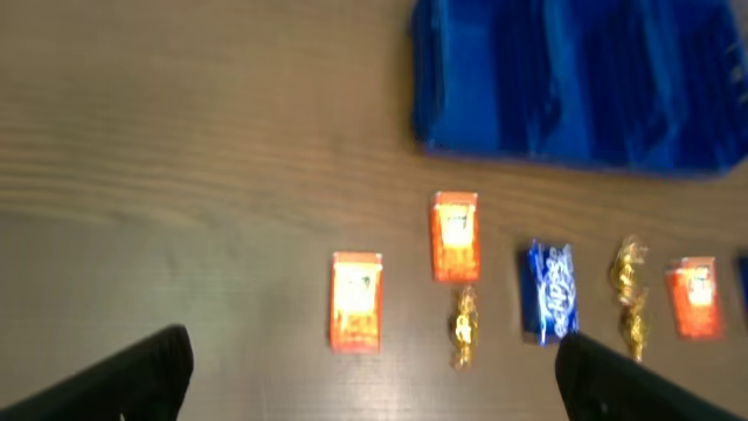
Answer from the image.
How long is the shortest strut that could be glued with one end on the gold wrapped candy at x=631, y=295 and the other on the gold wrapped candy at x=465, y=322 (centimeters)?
14
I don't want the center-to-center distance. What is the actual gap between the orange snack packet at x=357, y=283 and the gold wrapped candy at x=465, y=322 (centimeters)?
6
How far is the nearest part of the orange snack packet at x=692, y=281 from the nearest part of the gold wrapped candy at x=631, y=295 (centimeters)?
3
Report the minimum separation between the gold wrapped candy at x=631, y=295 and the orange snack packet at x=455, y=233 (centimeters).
14
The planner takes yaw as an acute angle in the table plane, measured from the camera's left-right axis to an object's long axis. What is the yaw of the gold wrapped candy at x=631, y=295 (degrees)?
77
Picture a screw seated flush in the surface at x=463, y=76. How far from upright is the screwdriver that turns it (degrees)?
1
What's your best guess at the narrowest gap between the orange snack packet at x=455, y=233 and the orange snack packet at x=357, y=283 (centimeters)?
4
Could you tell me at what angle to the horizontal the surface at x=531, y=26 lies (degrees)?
88
